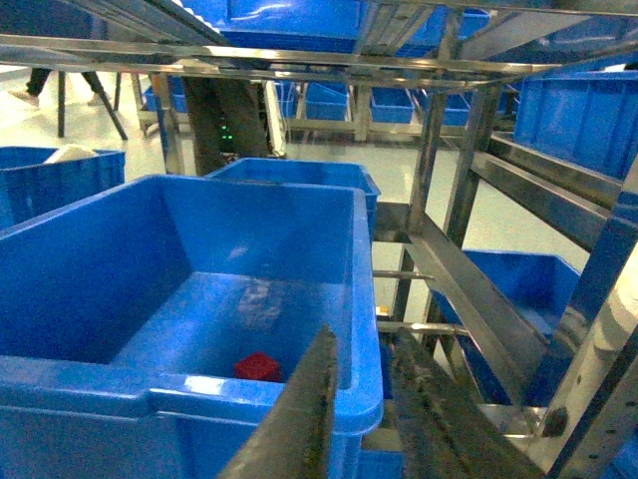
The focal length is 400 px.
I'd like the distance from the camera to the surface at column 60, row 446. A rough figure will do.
Relative to the camera, the surface at column 60, row 446 sits at a depth of 8 inches.
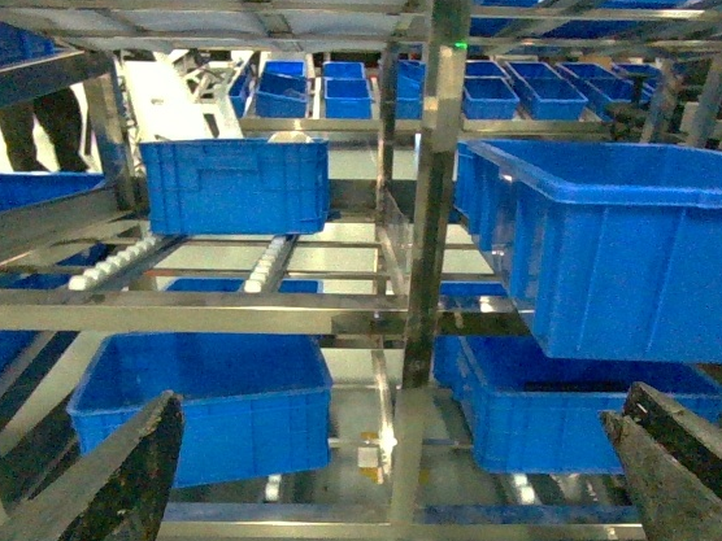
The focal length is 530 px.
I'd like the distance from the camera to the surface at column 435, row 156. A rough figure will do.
Relative to the camera, the surface at column 435, row 156 sits at a depth of 22 inches.
